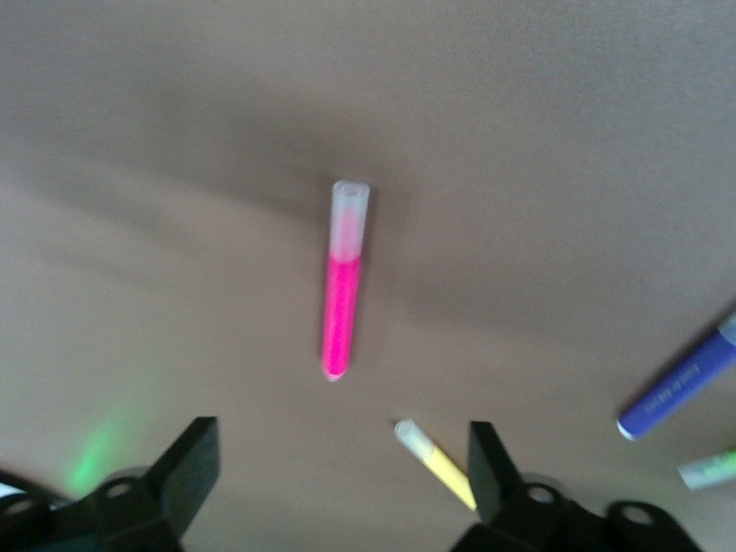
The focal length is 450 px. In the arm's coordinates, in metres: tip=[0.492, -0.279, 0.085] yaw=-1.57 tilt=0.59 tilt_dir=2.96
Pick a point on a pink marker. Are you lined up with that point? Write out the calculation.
Pink marker: at (349, 194)
Where the gripper would land: (371, 288)
Offset right in the image ~ -0.008 m
Offset up in the image ~ 0.060 m
Image right, in the arm's axes = (cos(yaw), sin(yaw)) = (cos(-1.57), sin(-1.57)) = (0.001, -1.000)
Image up, in the arm's axes = (-sin(yaw), cos(yaw)) = (1.000, 0.001)
Move = offset right * image right + offset up * image up = -0.008 * (0.001, -1.000) + 0.060 * (1.000, 0.001) = (0.060, 0.008) m
New position = tip + move = (0.492, -0.279) + (0.060, 0.008) = (0.552, -0.271) m
Length of the move = sqrt(0.060**2 + 0.008**2) = 0.061 m
Lined up (within 0.02 m)? 0.061 >= 0.02, so no
